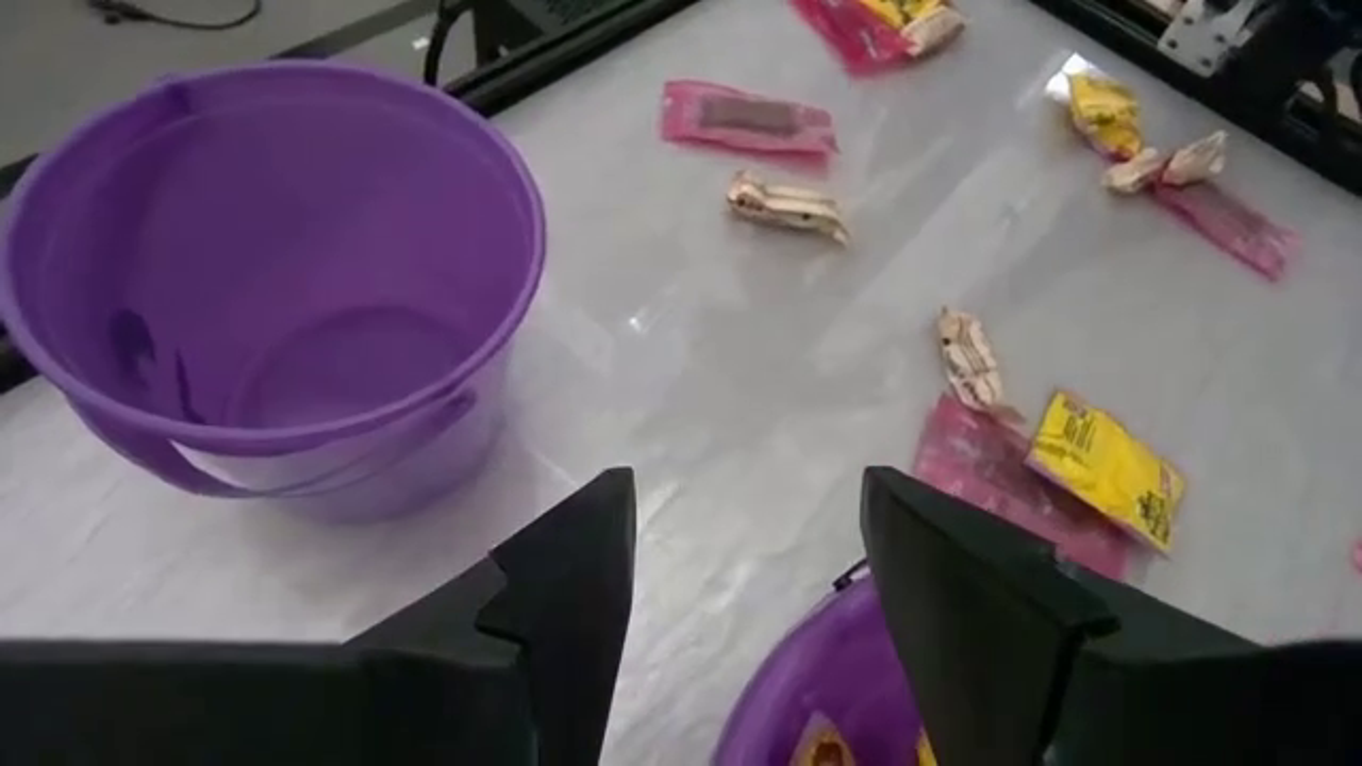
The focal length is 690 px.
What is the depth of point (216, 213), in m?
0.25
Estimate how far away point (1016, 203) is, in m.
0.46
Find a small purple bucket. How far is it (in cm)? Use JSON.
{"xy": [831, 673], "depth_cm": 15.6}
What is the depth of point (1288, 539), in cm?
36.2
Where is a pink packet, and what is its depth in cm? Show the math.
Position in the image: (971, 450)
Opposite edges: (923, 431), (1128, 542)
Span in pixels = sqrt((1128 - 923)**2 + (542 - 431)**2) = 233 px
Real span ~ 11.5 cm
Depth = focal length * real span / span in pixels = 690 * 11.5 / 233 = 34.1 cm
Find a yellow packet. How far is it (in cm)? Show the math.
Position in the image: (1090, 456)
Opposite edges: (1041, 421), (1174, 511)
Span in pixels = sqrt((1174 - 1041)**2 + (511 - 421)**2) = 161 px
Real span ~ 7.8 cm
Depth = focal length * real span / span in pixels = 690 * 7.8 / 161 = 33.4 cm
